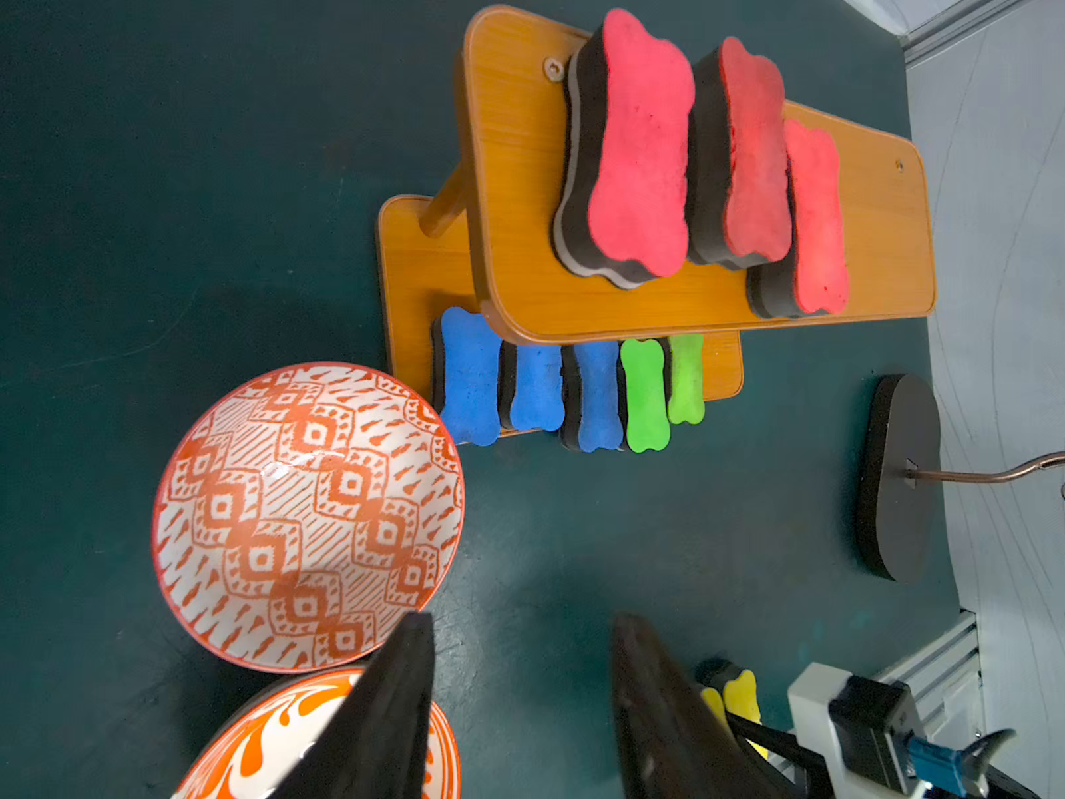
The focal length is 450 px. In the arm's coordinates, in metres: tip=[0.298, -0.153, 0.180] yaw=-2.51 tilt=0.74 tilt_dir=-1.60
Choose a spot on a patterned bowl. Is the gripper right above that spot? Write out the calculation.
Patterned bowl: at (311, 501)
Going straight down, the gripper lands at: (380, 519)
Offset right in the picture: about -0.032 m
Offset up in the picture: about 0.009 m
Picture right, in the arm's axes = (cos(yaw), sin(yaw)) = (cos(-2.51), sin(-2.51)) = (-0.807, -0.590)
Picture up, in the arm's axes = (-sin(yaw), cos(yaw)) = (0.590, -0.807)
Move = offset right * picture right + offset up * picture up = -0.032 * (-0.807, -0.590) + 0.009 * (0.590, -0.807) = (0.031, 0.012) m
Target = tip + move = (0.298, -0.153) + (0.031, 0.012) = (0.329, -0.141) m
Distance to move = sqrt(0.031^2 + 0.012^2) = 0.033 m
Lined up (within 0.02 m)? 0.033 >= 0.02, so no
